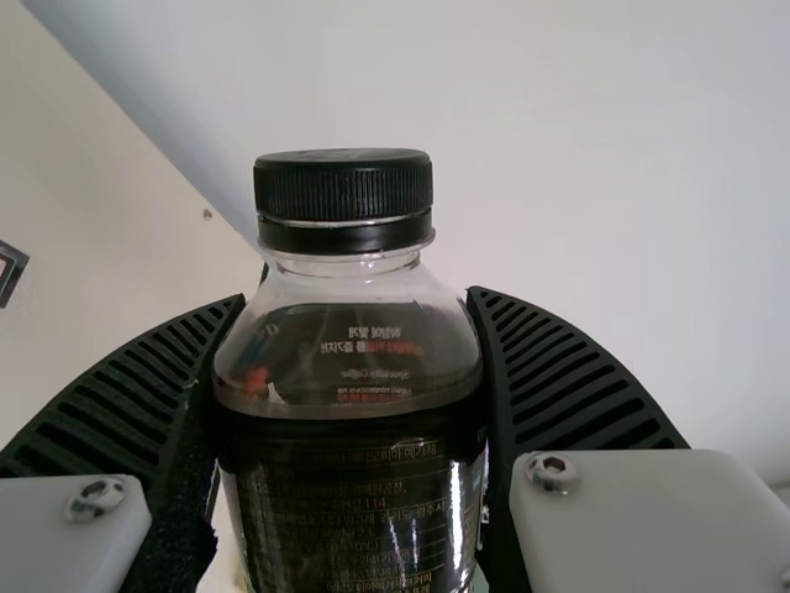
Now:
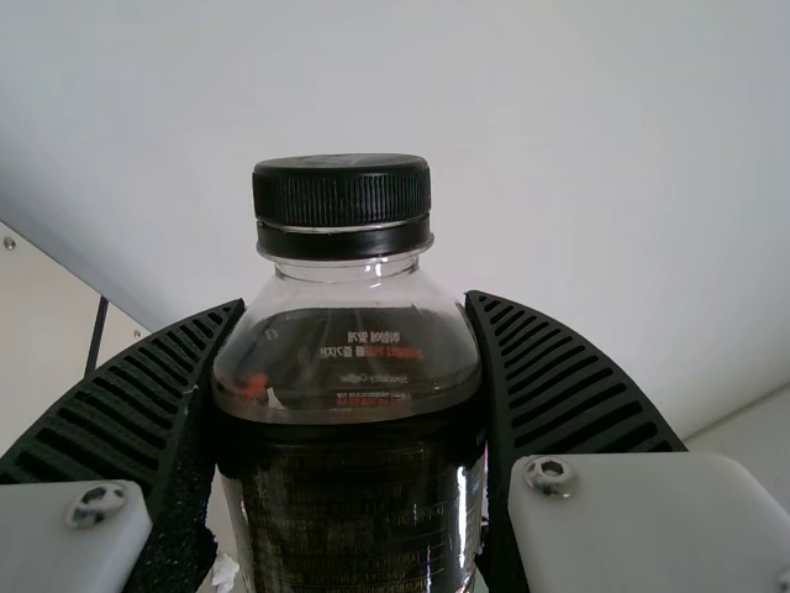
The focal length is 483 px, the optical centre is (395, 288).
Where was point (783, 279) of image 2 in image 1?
out of view
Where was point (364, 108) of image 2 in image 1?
[526, 122]
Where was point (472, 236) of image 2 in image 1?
[611, 249]
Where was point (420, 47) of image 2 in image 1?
[591, 68]
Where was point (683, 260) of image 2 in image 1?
out of view
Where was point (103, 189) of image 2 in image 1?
hidden
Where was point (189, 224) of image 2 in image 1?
hidden
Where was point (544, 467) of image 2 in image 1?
on the gripper
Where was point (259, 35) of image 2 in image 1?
[441, 54]
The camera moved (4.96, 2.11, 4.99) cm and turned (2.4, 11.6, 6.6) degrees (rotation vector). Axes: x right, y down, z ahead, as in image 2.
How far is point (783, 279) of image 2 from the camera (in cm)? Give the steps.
In image 1: out of view, so can't triangulate
Estimated depth ≈ 86.5 cm
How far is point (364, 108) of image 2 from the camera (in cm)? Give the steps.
In image 1: (526, 122)
Lens distortion: small
Without the rotation = (526, 122) rotated by (-2.4, -11.6, -6.6) degrees = (407, 141)
Shift in x = 407 - 364 = 43 px
Pixels from centre = 407 - 395 = 12 px
Depth = (focal length · move right - pixels from centre · move ahead) / shift = (483 · 4.96 - 12 · 4.99) / 43 = (2395.68 - 59.88) / 43 = 2335.8 / 43 = 54.3 cm
